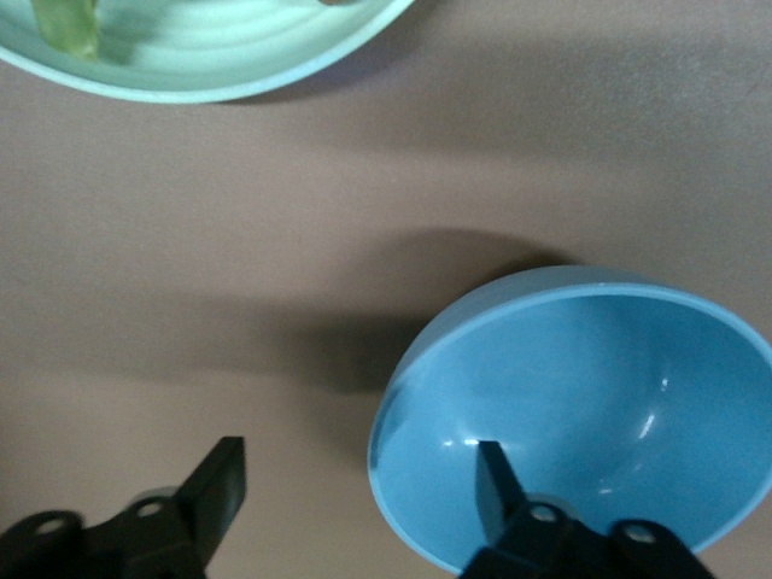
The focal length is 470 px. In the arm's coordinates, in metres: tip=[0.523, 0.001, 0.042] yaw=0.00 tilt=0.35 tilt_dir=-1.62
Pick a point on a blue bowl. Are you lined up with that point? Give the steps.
Blue bowl: pixel (603, 398)
Where the gripper would land: (368, 386)
Offset right in the picture ≈ 0.101 m
Offset up in the picture ≈ 0.000 m
Picture right, in the arm's axes = (cos(yaw), sin(yaw)) = (cos(0.00), sin(0.00)) = (1.000, 0.000)
Picture up, in the arm's axes = (-sin(yaw), cos(yaw)) = (0.000, 1.000)
Move = offset right × picture right + offset up × picture up = 0.101 × (1.000, 0.000) + 0.000 × (0.000, 1.000) = (0.101, 0.000) m
Target = tip + move = (0.523, 0.001) + (0.101, 0.000) = (0.624, 0.001) m
Distance to move = √(0.101² + 0.000²) = 0.101 m
Lined up (within 0.02 m)? 0.101 ≥ 0.02, so no
